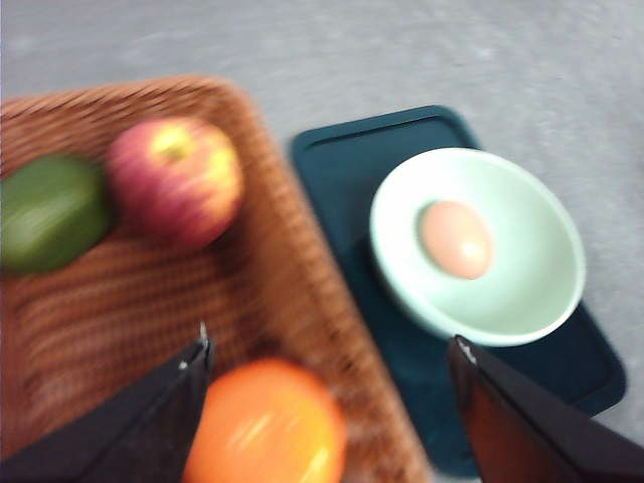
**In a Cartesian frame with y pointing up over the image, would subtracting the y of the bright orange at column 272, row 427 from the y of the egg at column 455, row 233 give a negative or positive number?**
positive

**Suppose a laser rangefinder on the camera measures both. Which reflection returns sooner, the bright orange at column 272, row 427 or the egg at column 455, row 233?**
the bright orange

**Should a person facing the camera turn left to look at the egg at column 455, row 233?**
yes

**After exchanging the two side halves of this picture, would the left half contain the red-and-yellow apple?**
no

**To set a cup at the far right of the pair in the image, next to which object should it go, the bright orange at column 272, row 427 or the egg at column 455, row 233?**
the egg

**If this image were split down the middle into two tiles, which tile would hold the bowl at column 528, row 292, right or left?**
right

